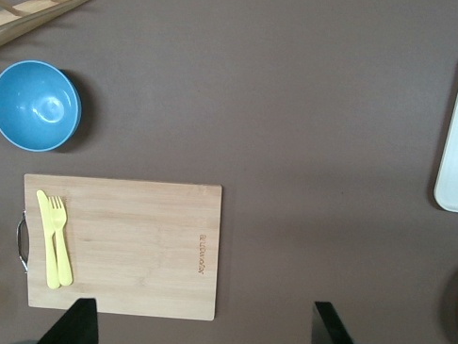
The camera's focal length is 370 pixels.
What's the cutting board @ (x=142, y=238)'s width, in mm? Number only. 322
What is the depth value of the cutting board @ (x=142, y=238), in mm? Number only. 613
